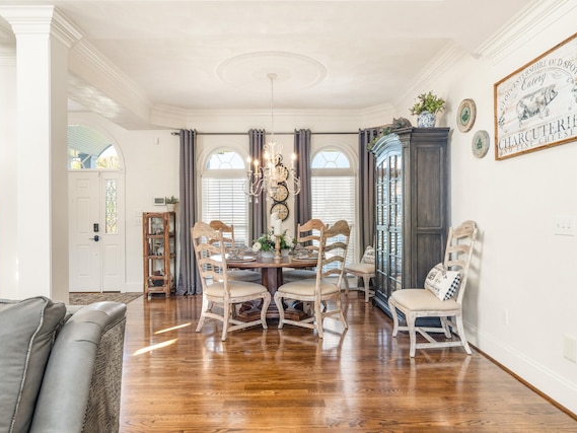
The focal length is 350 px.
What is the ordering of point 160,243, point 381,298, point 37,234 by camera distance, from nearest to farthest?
1. point 37,234
2. point 381,298
3. point 160,243

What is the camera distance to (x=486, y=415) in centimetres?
219

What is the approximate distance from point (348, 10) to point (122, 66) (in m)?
2.76

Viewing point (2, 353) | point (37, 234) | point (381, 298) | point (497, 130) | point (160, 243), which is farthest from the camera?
point (160, 243)

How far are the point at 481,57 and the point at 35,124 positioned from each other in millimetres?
3725

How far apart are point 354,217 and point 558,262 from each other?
3.60 m

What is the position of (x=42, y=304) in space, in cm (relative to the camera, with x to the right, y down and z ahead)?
(-83, 30, 117)

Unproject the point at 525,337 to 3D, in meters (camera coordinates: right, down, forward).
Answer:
(1.79, 0.91, 2.68)

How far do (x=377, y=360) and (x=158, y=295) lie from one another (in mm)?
3771

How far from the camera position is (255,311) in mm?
4085

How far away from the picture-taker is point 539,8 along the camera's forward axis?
2.45 meters

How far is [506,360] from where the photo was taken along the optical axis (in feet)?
9.40

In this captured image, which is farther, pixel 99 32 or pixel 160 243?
pixel 160 243

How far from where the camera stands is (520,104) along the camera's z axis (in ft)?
8.84

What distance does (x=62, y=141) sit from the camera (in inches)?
105

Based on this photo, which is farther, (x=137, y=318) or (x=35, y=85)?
(x=137, y=318)

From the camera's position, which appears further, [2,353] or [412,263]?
[412,263]

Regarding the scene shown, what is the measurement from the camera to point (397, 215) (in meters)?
4.10

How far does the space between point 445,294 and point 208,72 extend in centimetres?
352

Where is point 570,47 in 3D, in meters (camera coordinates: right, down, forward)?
(1.77, -1.06, 2.23)

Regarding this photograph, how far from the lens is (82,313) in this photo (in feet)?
4.37

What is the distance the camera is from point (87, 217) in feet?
19.0

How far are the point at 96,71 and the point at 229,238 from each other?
275 centimetres
